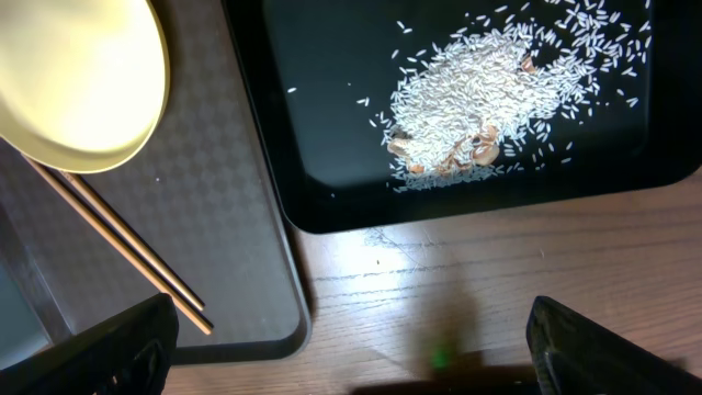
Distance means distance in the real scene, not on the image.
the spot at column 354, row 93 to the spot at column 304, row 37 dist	54 mm
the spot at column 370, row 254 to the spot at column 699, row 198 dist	247 mm
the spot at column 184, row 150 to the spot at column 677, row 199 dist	384 mm
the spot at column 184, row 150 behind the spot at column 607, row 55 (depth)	68 mm
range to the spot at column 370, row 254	310 mm
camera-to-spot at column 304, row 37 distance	256 mm
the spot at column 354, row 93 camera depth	264 mm
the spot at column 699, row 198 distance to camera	256 mm
